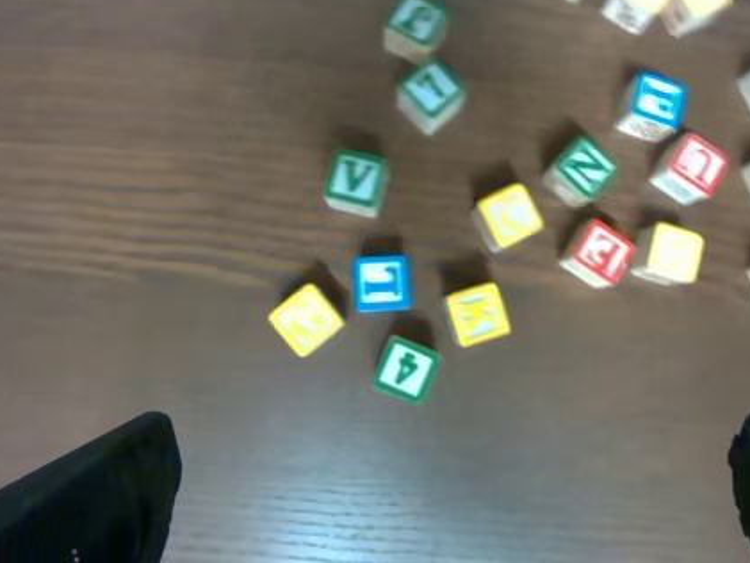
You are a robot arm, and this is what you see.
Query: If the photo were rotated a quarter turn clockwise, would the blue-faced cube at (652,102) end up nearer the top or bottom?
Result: bottom
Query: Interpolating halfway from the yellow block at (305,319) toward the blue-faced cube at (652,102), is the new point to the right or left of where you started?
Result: right
